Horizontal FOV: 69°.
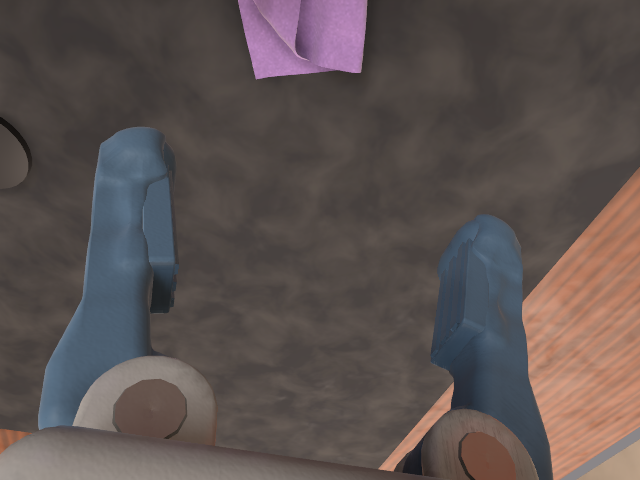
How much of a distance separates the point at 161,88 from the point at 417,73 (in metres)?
0.173

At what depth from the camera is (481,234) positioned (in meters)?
0.115

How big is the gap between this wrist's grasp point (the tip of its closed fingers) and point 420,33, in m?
0.217

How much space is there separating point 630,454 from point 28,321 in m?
2.579

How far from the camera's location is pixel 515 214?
0.383 m

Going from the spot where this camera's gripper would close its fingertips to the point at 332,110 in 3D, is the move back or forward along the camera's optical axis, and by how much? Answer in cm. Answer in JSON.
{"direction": "forward", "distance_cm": 20.3}

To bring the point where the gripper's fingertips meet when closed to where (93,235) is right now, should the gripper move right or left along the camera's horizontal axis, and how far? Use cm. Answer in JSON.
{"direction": "left", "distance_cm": 4.1}

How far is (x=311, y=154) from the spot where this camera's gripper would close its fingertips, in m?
0.233

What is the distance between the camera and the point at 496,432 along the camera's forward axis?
0.075 metres

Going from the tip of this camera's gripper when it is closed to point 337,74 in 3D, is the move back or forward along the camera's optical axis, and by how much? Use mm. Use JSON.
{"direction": "forward", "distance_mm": 186}

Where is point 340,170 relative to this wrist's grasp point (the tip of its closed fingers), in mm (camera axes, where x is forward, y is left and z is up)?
(235, -16, 45)

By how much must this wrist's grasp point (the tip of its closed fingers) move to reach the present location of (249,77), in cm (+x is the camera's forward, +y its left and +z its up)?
(18.8, 4.7, 10.0)

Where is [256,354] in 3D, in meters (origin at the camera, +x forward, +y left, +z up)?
(0.515, 0.070, -0.127)

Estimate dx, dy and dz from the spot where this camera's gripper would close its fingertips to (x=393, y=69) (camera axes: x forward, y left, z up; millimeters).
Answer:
(184, -49, 103)

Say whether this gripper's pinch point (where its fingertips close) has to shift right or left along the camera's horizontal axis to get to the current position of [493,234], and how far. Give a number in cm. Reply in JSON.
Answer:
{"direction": "right", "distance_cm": 4.3}

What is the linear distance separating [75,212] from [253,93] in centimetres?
19.0

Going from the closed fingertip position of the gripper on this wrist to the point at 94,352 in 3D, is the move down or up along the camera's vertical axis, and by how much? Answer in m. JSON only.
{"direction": "down", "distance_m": 0.025}

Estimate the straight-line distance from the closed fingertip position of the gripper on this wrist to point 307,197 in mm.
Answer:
253

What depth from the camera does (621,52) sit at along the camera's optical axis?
0.297m

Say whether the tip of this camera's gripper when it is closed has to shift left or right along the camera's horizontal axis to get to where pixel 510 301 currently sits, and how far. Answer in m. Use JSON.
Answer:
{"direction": "right", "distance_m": 0.043}
